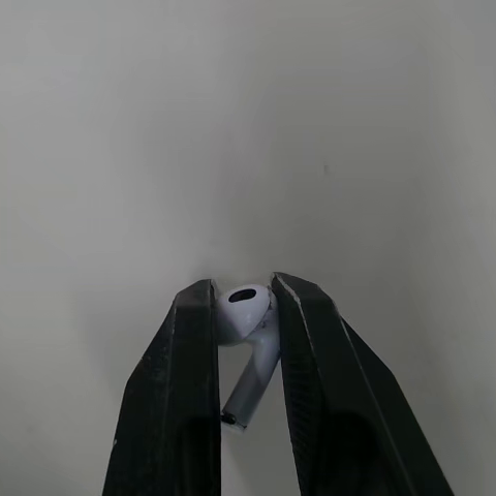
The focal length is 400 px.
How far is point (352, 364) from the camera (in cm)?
6.6
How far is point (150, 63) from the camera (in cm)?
9.1
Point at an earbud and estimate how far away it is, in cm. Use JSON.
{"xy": [247, 314], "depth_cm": 9.2}
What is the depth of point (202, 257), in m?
0.099
